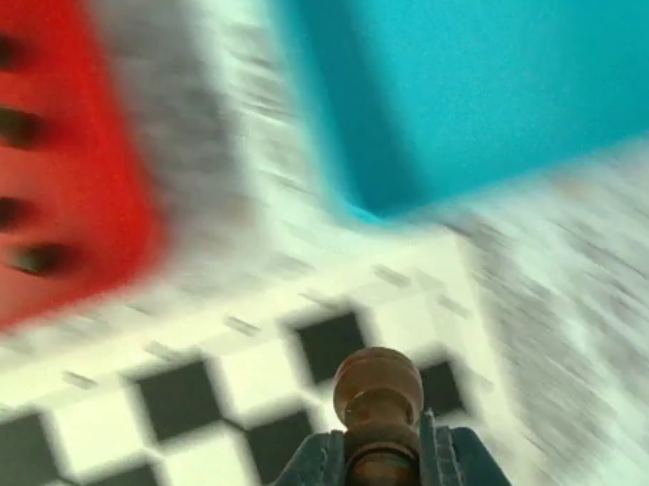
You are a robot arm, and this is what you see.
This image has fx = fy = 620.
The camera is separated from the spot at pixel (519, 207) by 30.6 cm.
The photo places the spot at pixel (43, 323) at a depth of 28.1 cm.
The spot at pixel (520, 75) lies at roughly 30.6 cm from the camera.
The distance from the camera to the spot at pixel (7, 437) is 27.9 cm.
